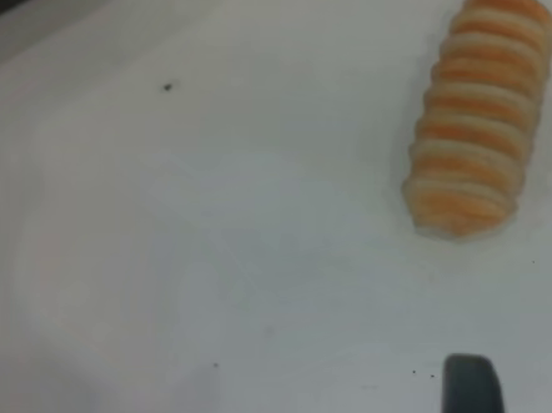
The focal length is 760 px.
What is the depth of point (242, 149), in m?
0.455
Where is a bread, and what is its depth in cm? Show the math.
Location: (482, 100)
Opposite edges: (425, 99), (536, 125)
Apparent size = √((536 − 425)² + (125 − 99)²) = 114 px
Real size ≈ 6.2 cm
Distance from the camera = focal length × real size ÷ apparent size = 760 × 6.2 ÷ 114 = 41.3 cm
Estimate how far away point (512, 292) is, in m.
0.413
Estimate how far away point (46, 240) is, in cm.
44.7
